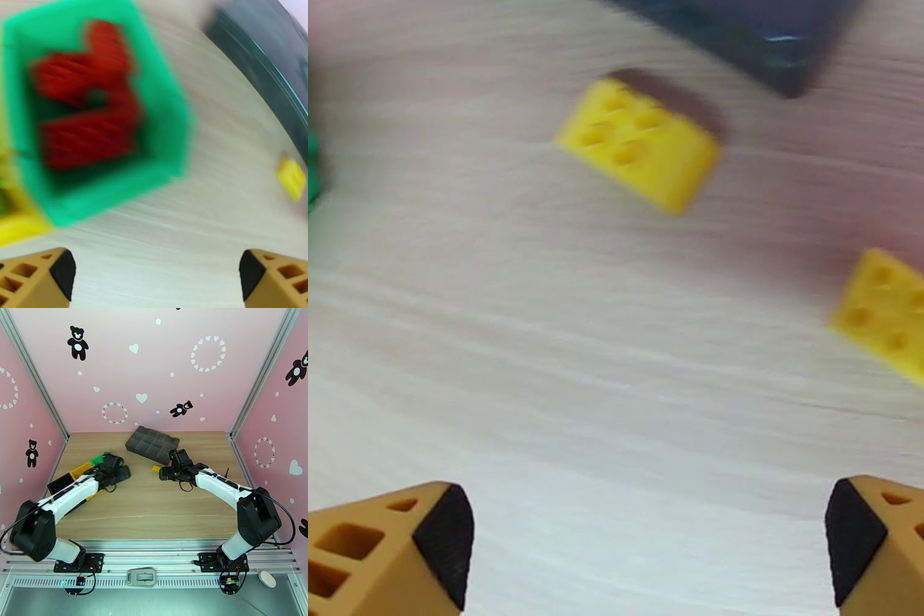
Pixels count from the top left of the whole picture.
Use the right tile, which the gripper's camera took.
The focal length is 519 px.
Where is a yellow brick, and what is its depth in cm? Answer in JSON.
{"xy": [639, 143], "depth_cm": 19.0}
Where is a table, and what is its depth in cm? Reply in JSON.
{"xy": [504, 363], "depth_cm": 21.8}
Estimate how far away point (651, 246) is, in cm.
20.6
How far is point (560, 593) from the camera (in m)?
0.20
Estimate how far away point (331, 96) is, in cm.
27.5
